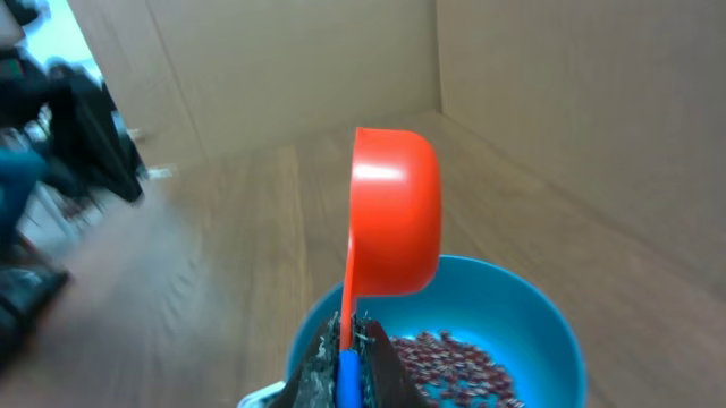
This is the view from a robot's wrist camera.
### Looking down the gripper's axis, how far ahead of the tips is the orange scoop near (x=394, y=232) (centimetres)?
1.2 cm

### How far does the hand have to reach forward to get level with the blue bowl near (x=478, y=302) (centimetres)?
15.2 cm

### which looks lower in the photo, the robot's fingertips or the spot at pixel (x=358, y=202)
the robot's fingertips

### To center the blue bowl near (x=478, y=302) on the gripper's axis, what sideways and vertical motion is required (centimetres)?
right 8.9 cm, down 11.4 cm

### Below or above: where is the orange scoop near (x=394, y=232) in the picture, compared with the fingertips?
above

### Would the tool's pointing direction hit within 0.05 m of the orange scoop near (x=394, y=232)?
yes

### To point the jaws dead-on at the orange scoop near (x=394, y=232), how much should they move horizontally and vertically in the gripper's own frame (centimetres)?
right 0.9 cm, up 2.4 cm

